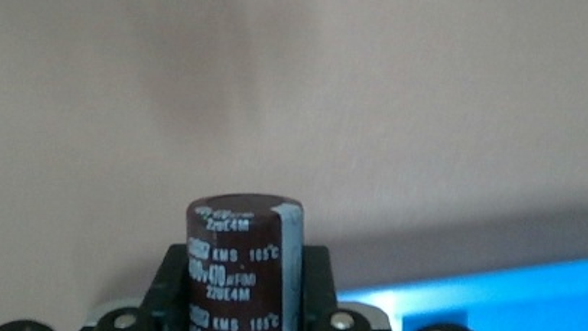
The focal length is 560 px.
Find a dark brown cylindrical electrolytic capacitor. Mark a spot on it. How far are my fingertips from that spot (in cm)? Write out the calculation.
Where the fingertips would meet: pixel (246, 299), depth ≈ 16.4 cm
Dark brown cylindrical electrolytic capacitor: pixel (243, 236), depth ≈ 13.0 cm
Forward = object depth − fingertip depth = 13.0 − 16.4 = -3.4 cm
Right of the fingertips ≈ 0.1 cm
Down from the fingertips ≈ -2.8 cm
Total distance = √(forward² + right² + down²) = √((-3.4)² + 0.1² + (-2.8)²) = 4.4 cm
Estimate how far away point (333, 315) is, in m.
0.12
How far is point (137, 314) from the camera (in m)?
0.12
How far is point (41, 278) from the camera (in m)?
0.25
